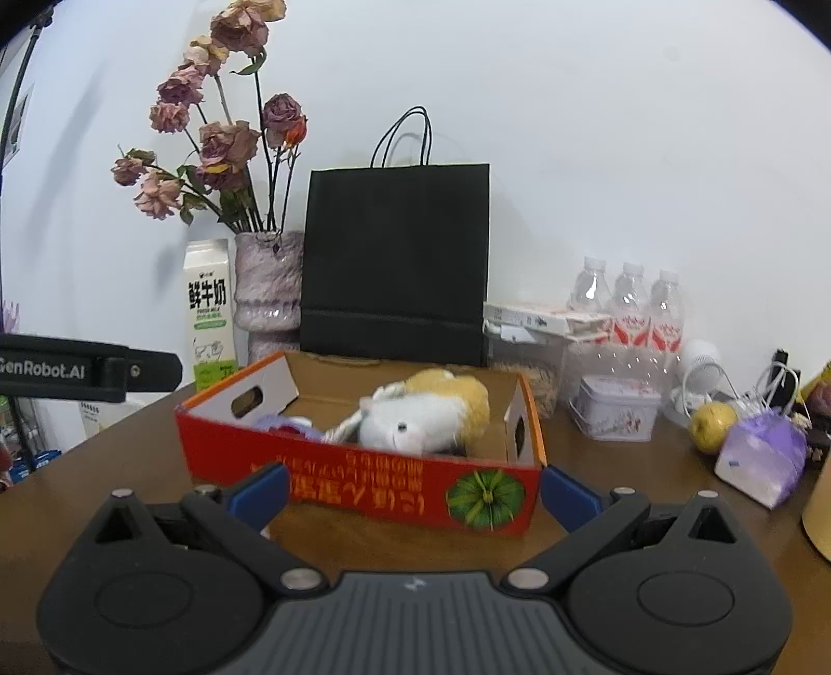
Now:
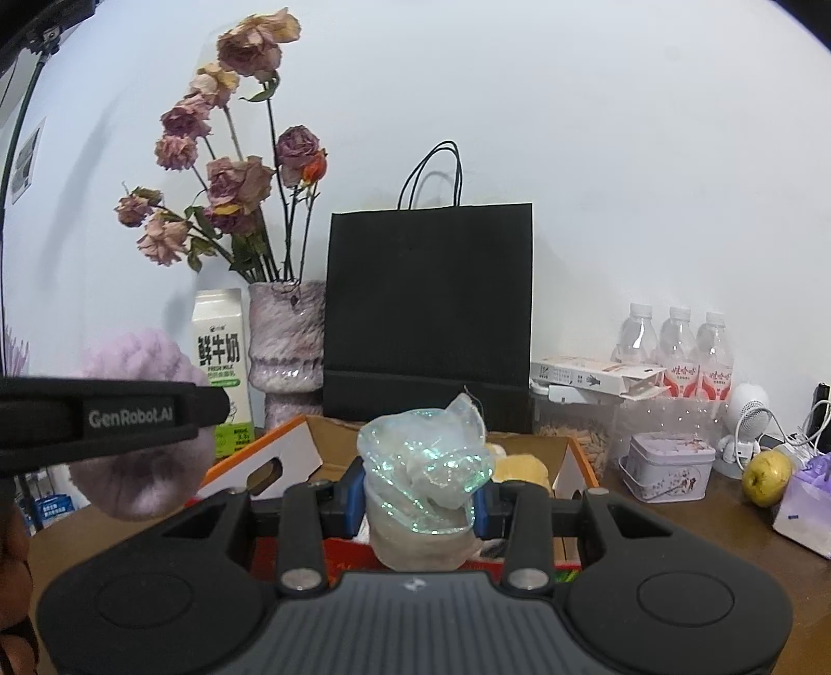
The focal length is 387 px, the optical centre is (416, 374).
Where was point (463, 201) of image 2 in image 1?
[431, 161]
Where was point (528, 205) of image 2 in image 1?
[486, 166]
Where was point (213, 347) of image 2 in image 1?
[202, 291]
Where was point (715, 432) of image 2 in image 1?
[667, 382]
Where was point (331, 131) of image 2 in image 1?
[313, 95]
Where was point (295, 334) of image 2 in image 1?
[276, 278]
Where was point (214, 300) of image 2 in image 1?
[203, 249]
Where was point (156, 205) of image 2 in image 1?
[150, 165]
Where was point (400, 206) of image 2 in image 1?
[373, 165]
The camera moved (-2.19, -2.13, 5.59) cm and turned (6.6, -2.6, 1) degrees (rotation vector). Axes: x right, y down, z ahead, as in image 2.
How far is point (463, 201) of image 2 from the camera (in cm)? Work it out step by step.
In image 1: (431, 161)
Lens distortion: too large to triangulate
Estimated depth ≈ 51.0 cm
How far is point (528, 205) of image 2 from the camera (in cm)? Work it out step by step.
In image 1: (486, 166)
Lens distortion: too large to triangulate
Estimated depth ≈ 37.2 cm
